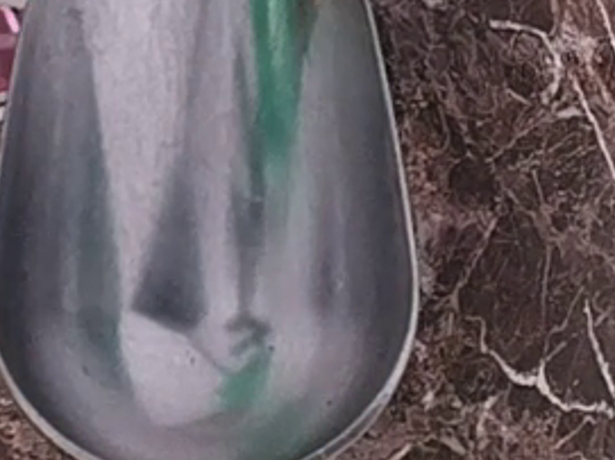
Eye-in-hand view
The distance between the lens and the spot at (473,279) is 31.1 cm.
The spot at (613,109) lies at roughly 36.8 cm from the camera.
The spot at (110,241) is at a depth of 10.0 cm.
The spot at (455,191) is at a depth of 29.6 cm.
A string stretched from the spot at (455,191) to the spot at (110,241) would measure 21.3 cm.
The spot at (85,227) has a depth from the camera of 10.0 cm.
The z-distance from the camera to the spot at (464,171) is 29.8 cm.
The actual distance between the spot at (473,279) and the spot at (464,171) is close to 4.5 cm.
